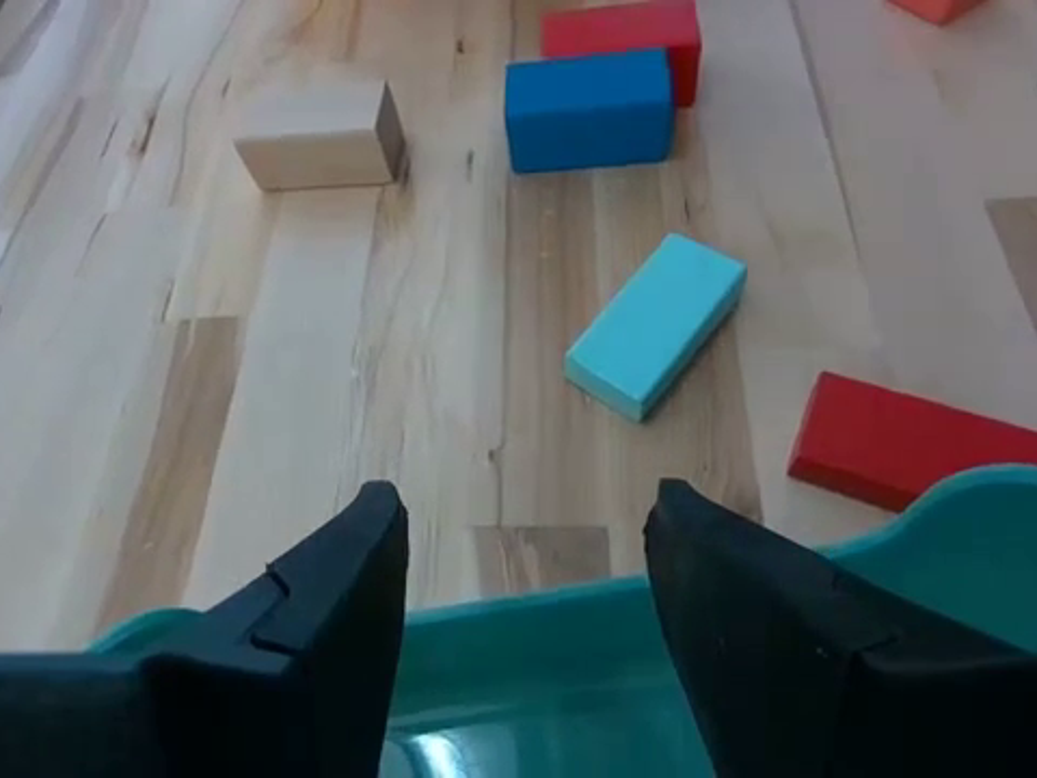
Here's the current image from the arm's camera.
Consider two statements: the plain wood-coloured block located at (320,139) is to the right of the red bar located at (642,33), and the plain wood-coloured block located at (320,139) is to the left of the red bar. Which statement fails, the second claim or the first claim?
the first claim

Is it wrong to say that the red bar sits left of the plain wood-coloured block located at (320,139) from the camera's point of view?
yes

